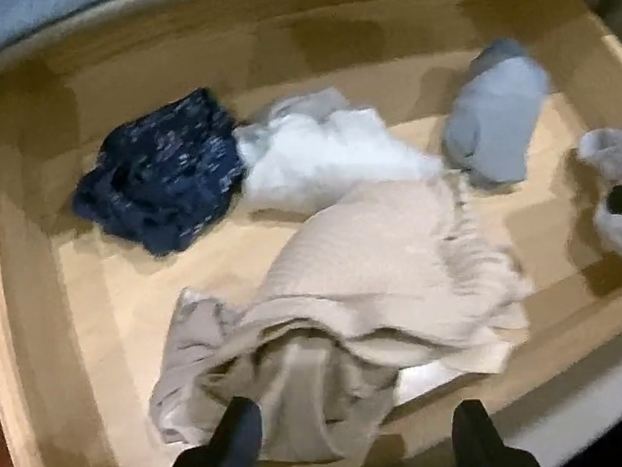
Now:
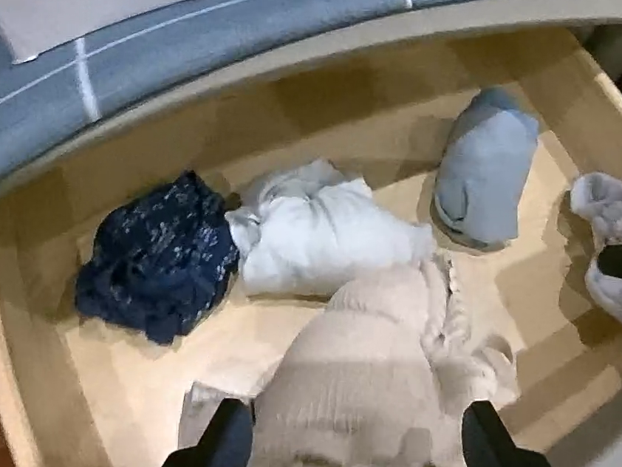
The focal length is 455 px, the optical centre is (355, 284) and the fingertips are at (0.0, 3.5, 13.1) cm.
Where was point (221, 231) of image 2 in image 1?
[229, 144]
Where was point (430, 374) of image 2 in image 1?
[443, 266]
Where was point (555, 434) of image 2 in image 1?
[574, 351]
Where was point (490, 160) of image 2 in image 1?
[501, 99]
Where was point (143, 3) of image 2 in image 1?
out of view
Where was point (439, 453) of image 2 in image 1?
[444, 364]
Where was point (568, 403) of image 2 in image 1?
[582, 327]
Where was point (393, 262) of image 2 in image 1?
[402, 179]
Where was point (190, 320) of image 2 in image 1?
[189, 233]
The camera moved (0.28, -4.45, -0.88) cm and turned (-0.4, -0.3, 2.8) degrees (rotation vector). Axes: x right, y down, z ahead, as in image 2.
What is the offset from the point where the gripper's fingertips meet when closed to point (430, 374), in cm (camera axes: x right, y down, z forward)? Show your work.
Match in image 1: (443, 266)
Lens distortion: small
With the camera's turn undone = (443, 266) rotated by (0.4, 0.3, -2.8) degrees = (444, 258)
Shift in y = 258 - 374 = -116 px
Pixels from centre = 258 - 284 = -26 px
Depth = (focal length * move down - pixels from centre * move ahead) / shift = (455 * (-4.45) - (-26) * (-0.88)) / (-116) = (-2024.75 - 22.88) / (-116) = -2047.63 / (-116) = 17.7 cm
Right of the camera ≈ 3.0 cm
Down from the camera ≈ 3.6 cm
Offset = (right, down, depth) - fingertips = (3.0, 3.6, 17.7) - (0.0, 3.5, 13.1) = (3.0, 0.1, 4.6) cm
Between the fingers? no
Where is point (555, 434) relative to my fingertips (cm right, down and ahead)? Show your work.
Match in image 1: (574, 351)
Lens distortion: too large to triangulate
Estimated depth ≈ 18.8 cm
Right of the camera ≈ 9.3 cm
Down from the camera ≈ 6.9 cm
Offset = (right, down, depth) - fingertips = (9.3, 6.9, 18.8) - (0.0, 3.5, 13.1) = (9.3, 3.4, 5.7) cm
Between the fingers? no
